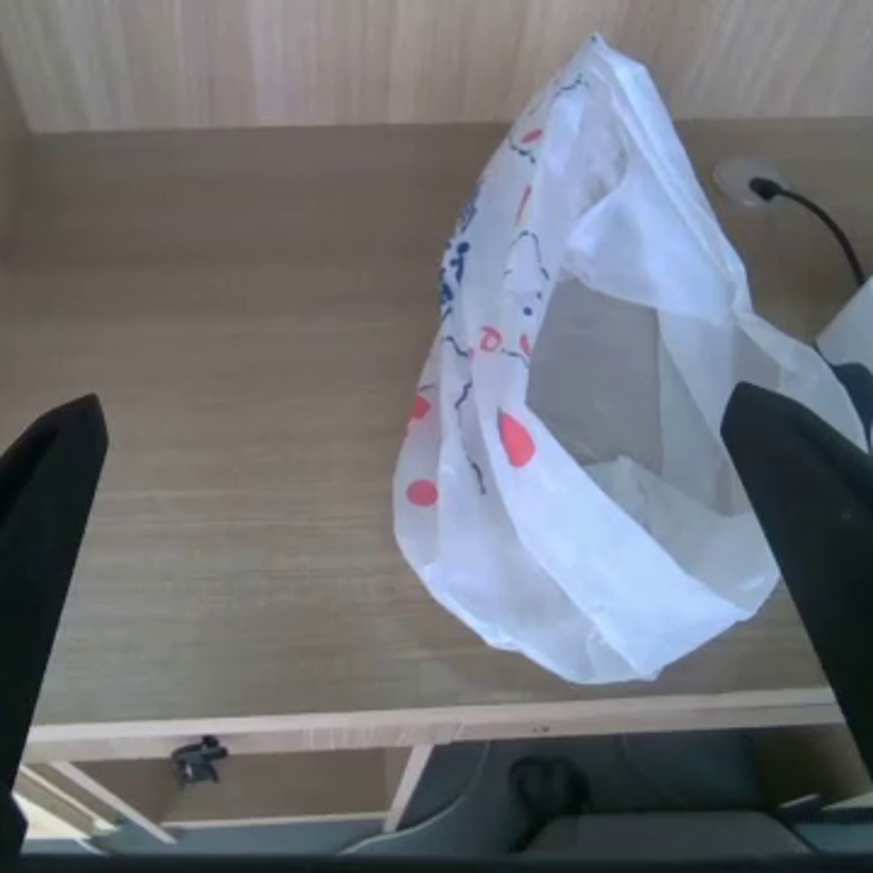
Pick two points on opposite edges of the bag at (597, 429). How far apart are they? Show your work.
Real size: about 24.9 cm
Endpoints: (463, 214), (722, 630)
Apparent size = sqrt((722 - 463)^2 + (630 - 214)^2) = 490 px
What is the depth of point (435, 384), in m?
0.43
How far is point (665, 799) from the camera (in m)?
0.98
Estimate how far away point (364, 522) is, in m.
0.43
